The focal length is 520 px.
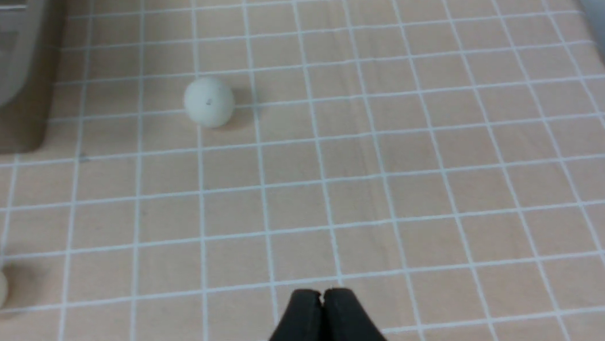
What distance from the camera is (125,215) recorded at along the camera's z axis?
1.277ft

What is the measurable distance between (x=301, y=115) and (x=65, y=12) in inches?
9.75

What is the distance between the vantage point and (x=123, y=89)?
45.0 centimetres

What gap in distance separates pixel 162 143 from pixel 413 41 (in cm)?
24.1

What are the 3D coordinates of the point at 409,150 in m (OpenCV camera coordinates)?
(0.086, -0.016, 0.418)

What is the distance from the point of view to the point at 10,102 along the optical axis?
33.2 centimetres

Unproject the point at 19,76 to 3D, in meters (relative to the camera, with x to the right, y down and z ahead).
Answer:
(-0.181, -0.060, 0.340)

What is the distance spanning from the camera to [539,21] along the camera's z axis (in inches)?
19.42

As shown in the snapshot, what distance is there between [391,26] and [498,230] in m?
0.215

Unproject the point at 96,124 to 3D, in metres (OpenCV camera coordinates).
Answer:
(-0.168, -0.037, 0.431)

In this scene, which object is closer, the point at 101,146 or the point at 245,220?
the point at 245,220

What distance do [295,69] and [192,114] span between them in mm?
107

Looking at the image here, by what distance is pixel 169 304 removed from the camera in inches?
13.96

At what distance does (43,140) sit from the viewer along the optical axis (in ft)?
1.388

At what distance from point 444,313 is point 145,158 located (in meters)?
0.253

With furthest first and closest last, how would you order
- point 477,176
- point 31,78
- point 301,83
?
point 301,83, point 477,176, point 31,78

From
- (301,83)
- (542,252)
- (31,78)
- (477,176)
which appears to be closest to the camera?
(31,78)

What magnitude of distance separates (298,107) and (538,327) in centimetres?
24.5

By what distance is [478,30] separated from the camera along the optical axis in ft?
1.599

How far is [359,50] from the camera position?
474 millimetres

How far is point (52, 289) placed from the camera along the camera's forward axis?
1.184ft

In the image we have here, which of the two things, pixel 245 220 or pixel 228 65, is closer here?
pixel 245 220
